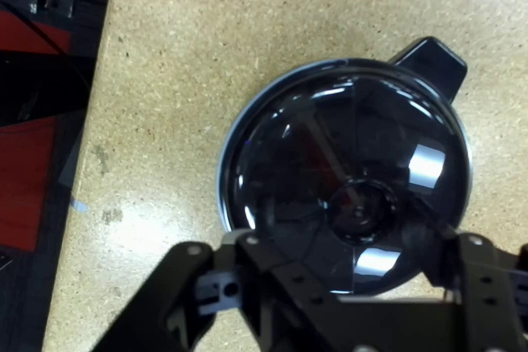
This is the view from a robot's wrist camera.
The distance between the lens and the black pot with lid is 6.7 inches.
